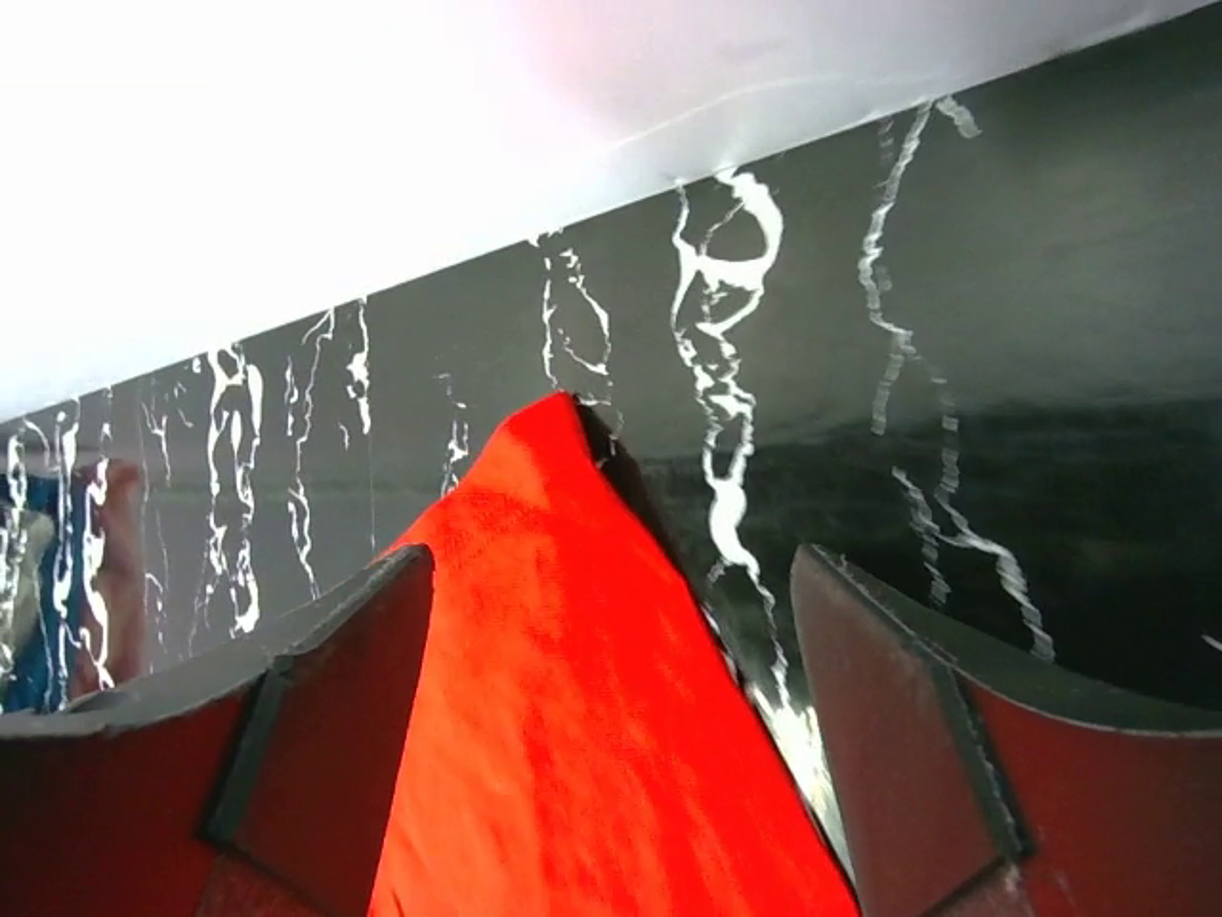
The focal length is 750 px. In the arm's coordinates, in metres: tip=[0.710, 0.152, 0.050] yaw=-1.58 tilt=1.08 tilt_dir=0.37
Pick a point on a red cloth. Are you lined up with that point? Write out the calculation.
Red cloth: at (592, 772)
Going straight down, the gripper lands at: (683, 559)
Gap right in the picture: about -0.027 m
Gap up in the picture: about -0.053 m
Picture right, in the arm's axes = (cos(yaw), sin(yaw)) = (cos(-1.58), sin(-1.58)) = (-0.009, -1.000)
Picture up, in the arm's axes = (-sin(yaw), cos(yaw)) = (1.000, -0.009)
Move = gap right * picture right + gap up * picture up = -0.027 * (-0.009, -1.000) + (-0.053) * (1.000, -0.009) = (-0.053, 0.027) m
New position = tip + move = (0.710, 0.152) + (-0.053, 0.027) = (0.657, 0.179) m
Distance to move = sqrt((-0.053)^2 + 0.027^2) = 0.059 m
Lined up (within 0.02 m)? 0.059 >= 0.02, so no
